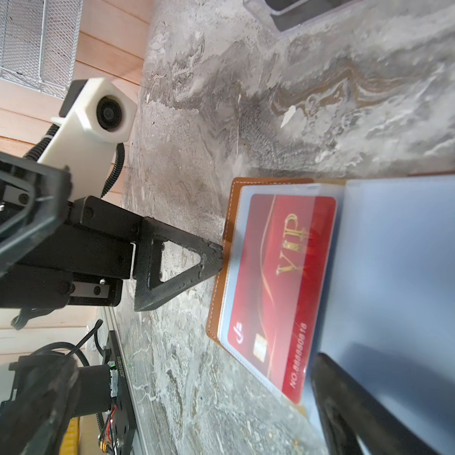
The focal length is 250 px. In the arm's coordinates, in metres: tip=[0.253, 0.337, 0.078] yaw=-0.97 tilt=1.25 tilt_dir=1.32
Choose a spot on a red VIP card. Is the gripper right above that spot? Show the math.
Red VIP card: at (284, 229)
Spot straight below the gripper: (286, 357)
Offset right in the picture ≈ 0.010 m
Offset up in the picture ≈ 0.054 m
Picture right, in the arm's axes = (cos(yaw), sin(yaw)) = (cos(-0.97), sin(-0.97)) = (0.565, -0.825)
Picture up, in the arm's axes = (-sin(yaw), cos(yaw)) = (0.825, 0.565)
Move = offset right × picture right + offset up × picture up = 0.010 × (0.565, -0.825) + 0.054 × (0.825, 0.565) = (0.050, 0.022) m
New position = tip + move = (0.253, 0.337) + (0.050, 0.022) = (0.303, 0.359) m
Distance to move = √(0.050² + 0.022²) = 0.055 m
Lined up (within 0.02 m)? 0.055 ≥ 0.02, so no
